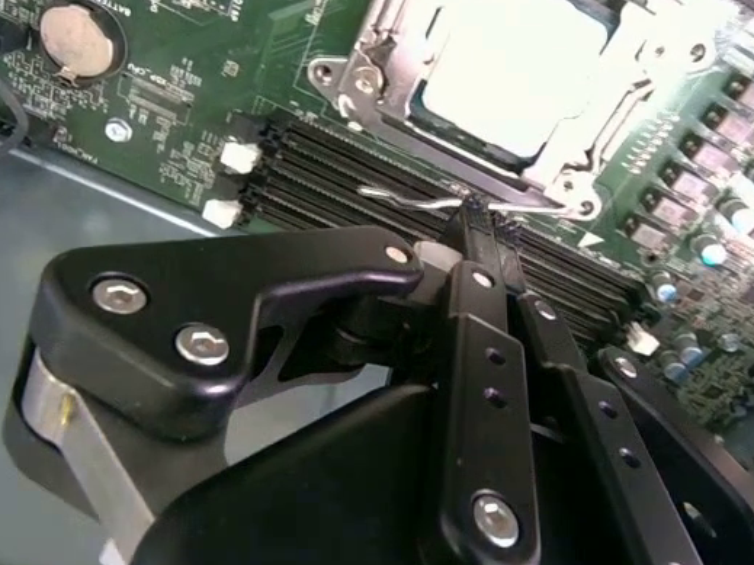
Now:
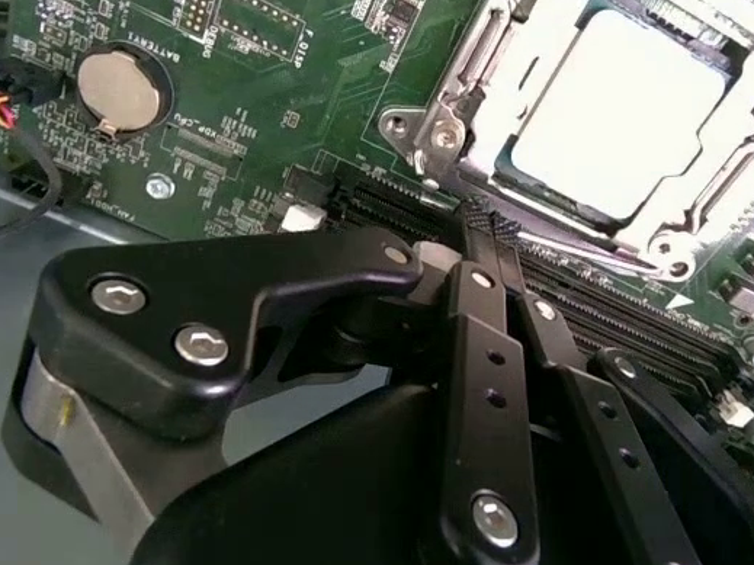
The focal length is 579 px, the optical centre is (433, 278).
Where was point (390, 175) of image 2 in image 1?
[321, 119]
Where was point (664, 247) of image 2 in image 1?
[567, 185]
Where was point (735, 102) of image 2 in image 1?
[618, 49]
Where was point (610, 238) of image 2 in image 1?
[520, 177]
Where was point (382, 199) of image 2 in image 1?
[312, 140]
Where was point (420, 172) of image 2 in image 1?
[345, 115]
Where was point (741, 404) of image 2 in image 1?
[646, 333]
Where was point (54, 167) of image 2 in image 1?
[23, 111]
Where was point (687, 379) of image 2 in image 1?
[603, 314]
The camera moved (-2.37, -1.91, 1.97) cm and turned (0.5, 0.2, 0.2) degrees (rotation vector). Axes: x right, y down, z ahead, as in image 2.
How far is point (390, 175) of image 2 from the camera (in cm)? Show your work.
Same point in image 1: (321, 119)
Lens distortion: small
Corrected for the turn = (321, 119) rotated by (-0.5, -0.2, -0.2) degrees = (319, 125)
Shift in x = 319 − 390 = -71 px
Pixels from centre = 319 − 433 = -114 px
Depth = (focal length × move right − pixels from centre × move ahead) / shift = (579 × (-2.37) − (-114) × 1.97) / (-71) = (-1372.23 − (-224.58)) / (-71) = -1147.65 / (-71) = 16.2 cm
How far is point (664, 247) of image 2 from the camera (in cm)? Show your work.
Same point in image 1: (567, 185)
Lens distortion: small
Corrected for the turn = (567, 185) rotated by (-0.5, -0.2, -0.2) degrees = (564, 190)
Shift in x = 564 − 664 = -100 px
Pixels from centre = 564 − 433 = 131 px
Depth = (focal length × move right − pixels from centre × move ahead) / shift = (579 × (-2.37) − 131 × 1.97) / (-100) = (-1372.23 − 258.07) / (-100) = -1630.3 / (-100) = 16.3 cm
